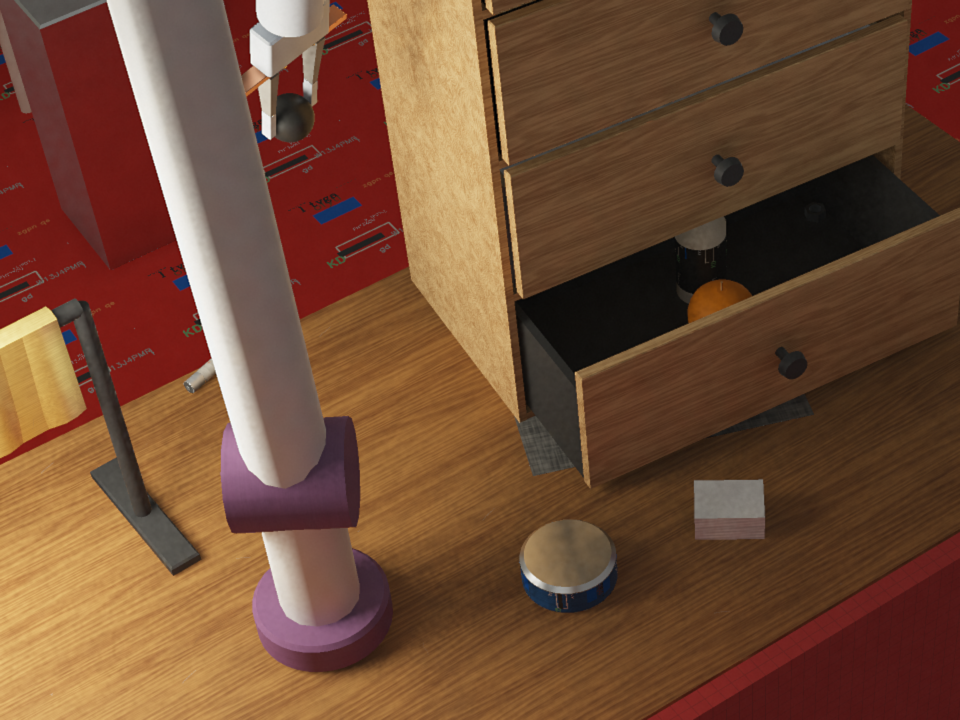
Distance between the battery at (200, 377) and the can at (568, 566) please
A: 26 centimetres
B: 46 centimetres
B
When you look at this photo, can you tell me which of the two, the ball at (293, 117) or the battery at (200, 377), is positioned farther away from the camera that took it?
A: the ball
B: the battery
B
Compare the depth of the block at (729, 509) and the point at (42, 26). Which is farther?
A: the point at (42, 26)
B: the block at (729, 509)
A
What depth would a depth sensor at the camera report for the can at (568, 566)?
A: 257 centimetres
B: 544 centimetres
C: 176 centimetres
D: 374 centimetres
C
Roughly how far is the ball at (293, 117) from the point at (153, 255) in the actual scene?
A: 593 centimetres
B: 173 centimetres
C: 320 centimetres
B
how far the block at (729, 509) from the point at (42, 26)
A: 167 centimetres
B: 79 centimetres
A
